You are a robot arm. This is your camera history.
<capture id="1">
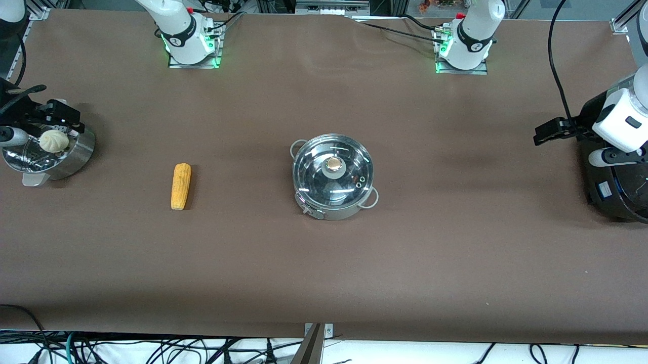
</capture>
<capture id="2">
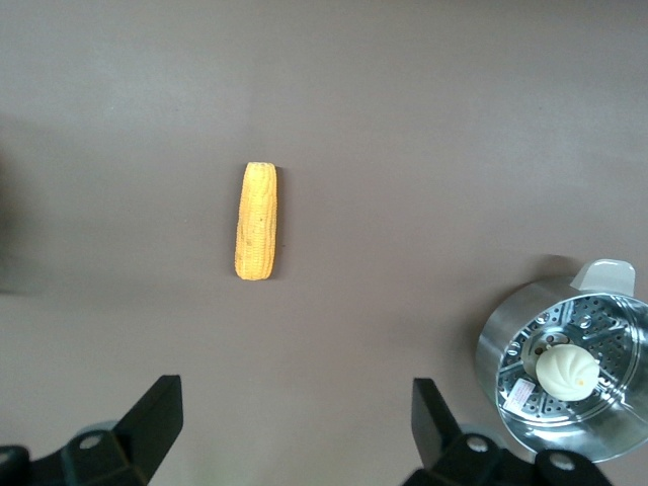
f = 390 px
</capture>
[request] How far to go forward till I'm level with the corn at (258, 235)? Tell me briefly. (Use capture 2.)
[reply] 341mm ahead.
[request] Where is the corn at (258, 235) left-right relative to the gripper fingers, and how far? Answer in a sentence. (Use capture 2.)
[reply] It's 73mm left.
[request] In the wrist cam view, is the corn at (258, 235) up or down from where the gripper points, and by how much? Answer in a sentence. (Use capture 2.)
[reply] Move 32mm up.
